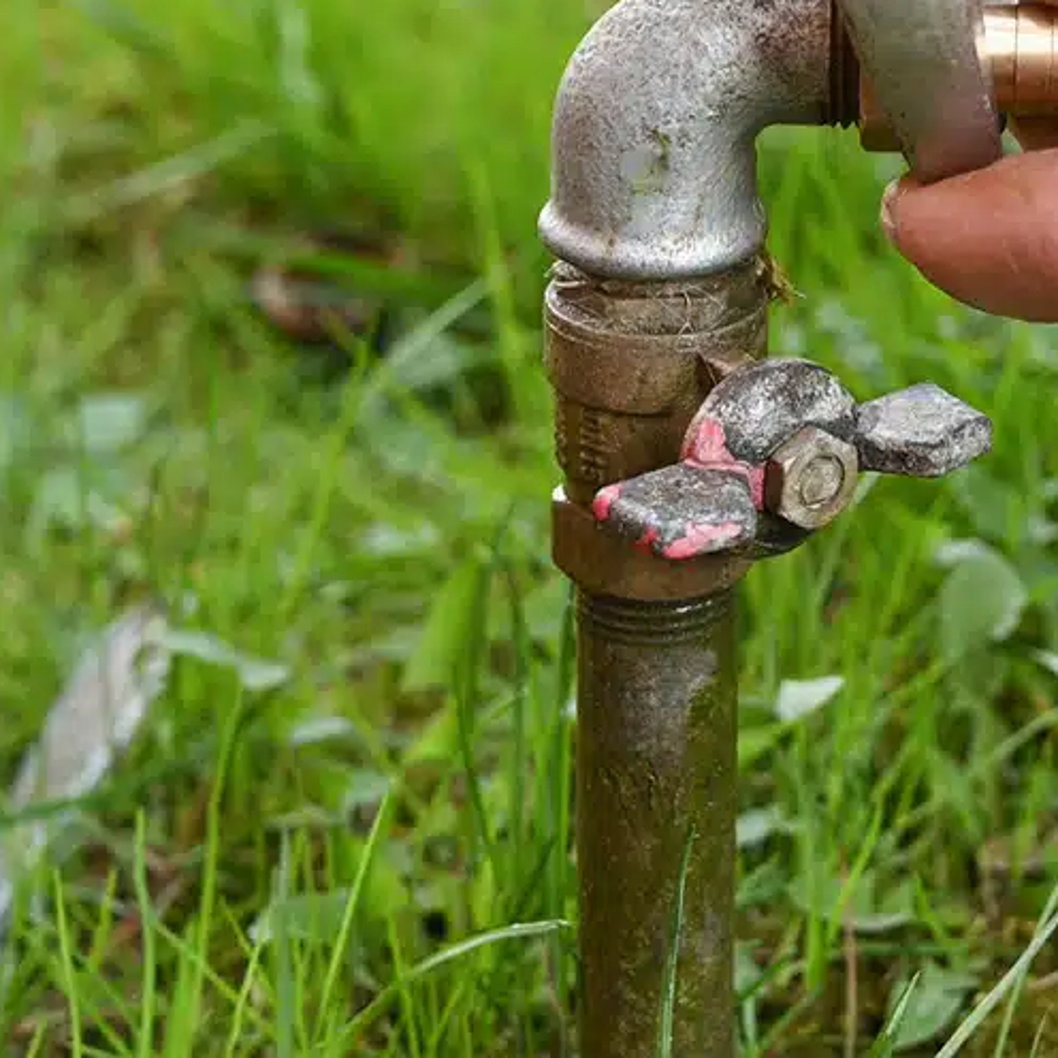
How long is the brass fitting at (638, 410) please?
1.7 inches
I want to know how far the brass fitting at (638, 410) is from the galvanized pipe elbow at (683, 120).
1.7 inches
